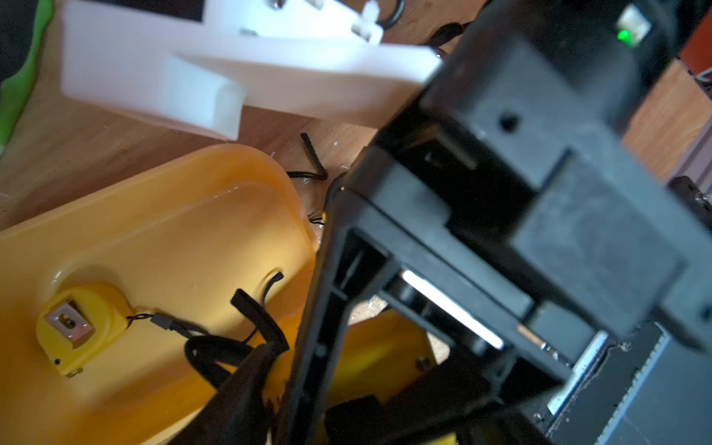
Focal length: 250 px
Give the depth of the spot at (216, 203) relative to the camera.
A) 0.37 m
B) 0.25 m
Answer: B) 0.25 m
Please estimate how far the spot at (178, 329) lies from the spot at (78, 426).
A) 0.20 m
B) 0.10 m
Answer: B) 0.10 m
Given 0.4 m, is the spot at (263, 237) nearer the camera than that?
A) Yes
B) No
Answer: A) Yes
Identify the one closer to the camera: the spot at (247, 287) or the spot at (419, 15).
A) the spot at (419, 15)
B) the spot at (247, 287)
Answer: B) the spot at (247, 287)
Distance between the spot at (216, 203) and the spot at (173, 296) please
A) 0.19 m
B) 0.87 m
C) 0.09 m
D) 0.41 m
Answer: C) 0.09 m
